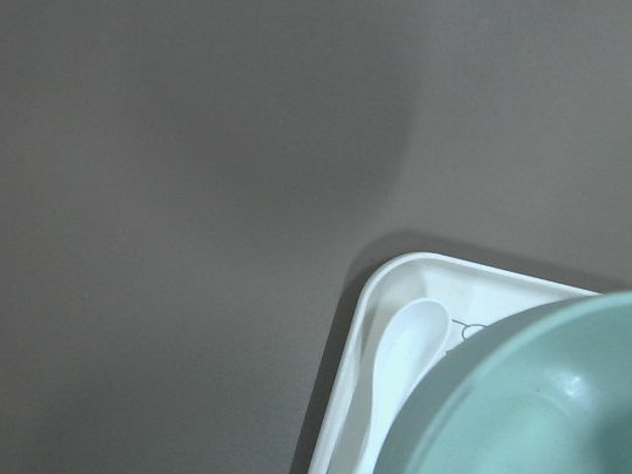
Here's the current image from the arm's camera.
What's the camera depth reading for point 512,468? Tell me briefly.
About 18.3 cm.
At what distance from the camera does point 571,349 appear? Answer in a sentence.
Its depth is about 17.8 cm.
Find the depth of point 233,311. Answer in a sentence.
That's 28.3 cm.
